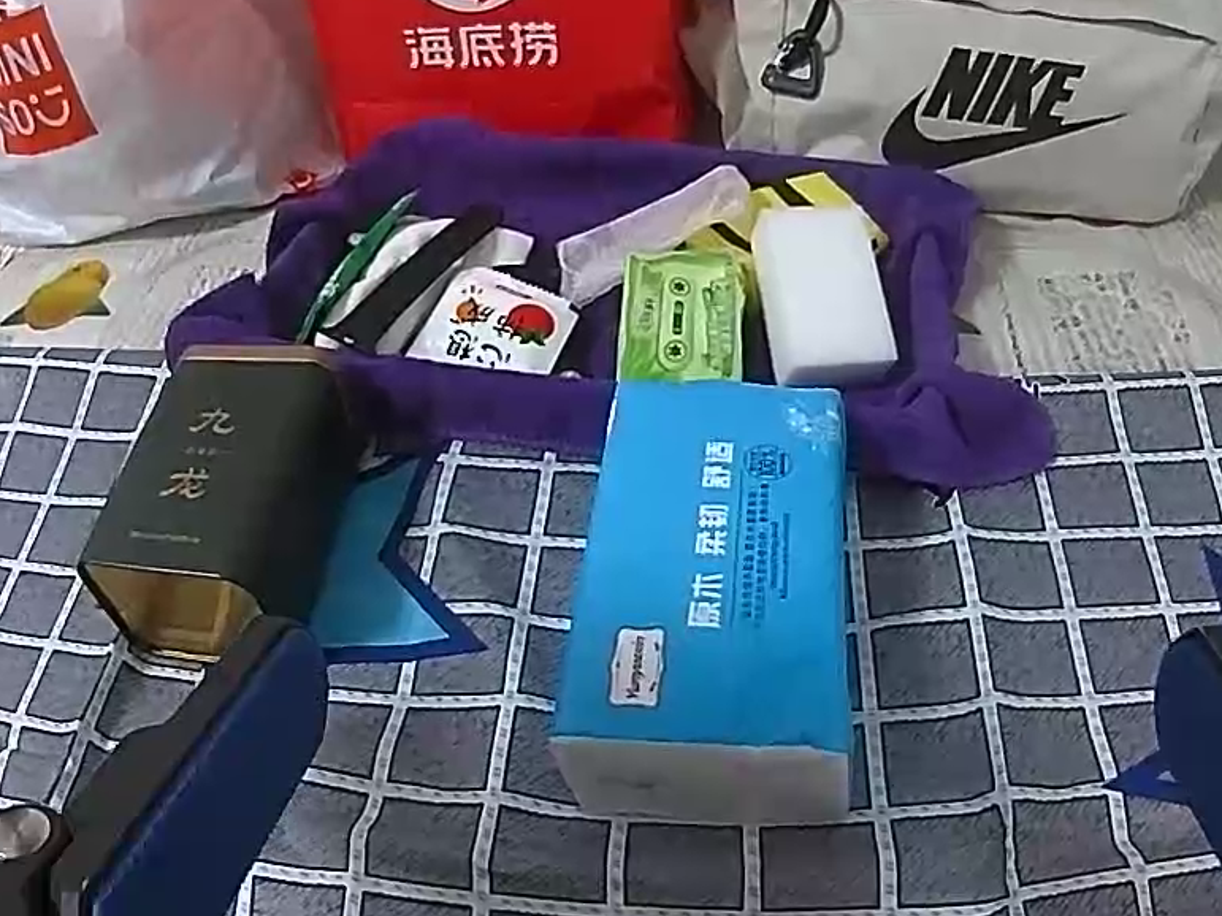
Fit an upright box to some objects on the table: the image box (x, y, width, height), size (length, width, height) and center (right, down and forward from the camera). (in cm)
blue tissue pack: [552, 380, 298, 444], [15.0, 8.4, 5.8], [3.5, 4.9, 33.3] cm

